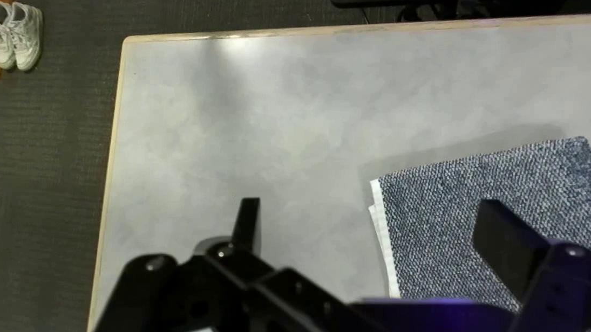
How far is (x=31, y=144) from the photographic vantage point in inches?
51.82

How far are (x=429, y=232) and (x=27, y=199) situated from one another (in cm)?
135.7

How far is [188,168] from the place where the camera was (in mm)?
501

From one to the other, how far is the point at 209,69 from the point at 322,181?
0.667 feet

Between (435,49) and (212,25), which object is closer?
(435,49)

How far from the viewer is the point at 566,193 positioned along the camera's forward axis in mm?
355

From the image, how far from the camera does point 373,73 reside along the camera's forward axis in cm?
45.1

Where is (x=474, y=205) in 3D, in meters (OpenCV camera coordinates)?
(0.171, 0.038, 0.377)

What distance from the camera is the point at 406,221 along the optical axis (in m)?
0.393

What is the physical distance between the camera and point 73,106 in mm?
1290

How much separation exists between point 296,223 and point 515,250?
0.339m

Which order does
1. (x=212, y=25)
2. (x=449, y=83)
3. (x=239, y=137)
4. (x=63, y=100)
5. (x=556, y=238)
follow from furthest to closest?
(x=63, y=100), (x=212, y=25), (x=239, y=137), (x=449, y=83), (x=556, y=238)

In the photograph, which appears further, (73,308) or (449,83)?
(73,308)

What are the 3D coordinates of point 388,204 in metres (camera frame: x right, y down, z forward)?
(0.093, 0.039, 0.394)

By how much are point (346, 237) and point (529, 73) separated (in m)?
0.259

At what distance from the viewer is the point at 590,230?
34.8 cm

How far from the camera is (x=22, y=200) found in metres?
1.300

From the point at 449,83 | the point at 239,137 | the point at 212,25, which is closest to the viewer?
the point at 449,83

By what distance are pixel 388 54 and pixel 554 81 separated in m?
0.169

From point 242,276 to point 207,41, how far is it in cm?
45.8

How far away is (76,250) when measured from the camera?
122.8cm

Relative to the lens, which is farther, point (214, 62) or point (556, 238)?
point (214, 62)

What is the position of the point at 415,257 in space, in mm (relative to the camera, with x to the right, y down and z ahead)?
(118, 91, 390)
